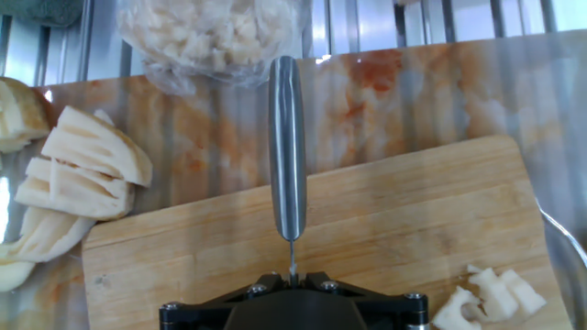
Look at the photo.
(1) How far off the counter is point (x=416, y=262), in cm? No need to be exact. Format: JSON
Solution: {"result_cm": 2}
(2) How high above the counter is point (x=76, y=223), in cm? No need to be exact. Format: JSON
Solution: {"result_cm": 3}
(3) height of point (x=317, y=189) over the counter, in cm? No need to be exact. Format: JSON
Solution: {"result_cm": 2}
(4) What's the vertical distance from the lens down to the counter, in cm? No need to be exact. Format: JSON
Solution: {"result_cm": 33}
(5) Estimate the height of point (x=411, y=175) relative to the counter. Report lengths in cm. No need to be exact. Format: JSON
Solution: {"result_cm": 2}
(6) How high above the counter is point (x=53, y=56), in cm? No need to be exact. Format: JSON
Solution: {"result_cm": 0}
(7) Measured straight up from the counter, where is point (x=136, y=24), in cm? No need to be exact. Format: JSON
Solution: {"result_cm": 4}
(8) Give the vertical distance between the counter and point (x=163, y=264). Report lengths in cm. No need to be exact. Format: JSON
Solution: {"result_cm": 2}
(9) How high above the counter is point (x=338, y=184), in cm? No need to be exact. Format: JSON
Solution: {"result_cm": 2}
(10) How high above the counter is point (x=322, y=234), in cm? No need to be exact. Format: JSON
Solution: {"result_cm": 2}
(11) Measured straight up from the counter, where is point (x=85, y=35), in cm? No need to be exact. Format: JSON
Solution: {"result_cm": 0}
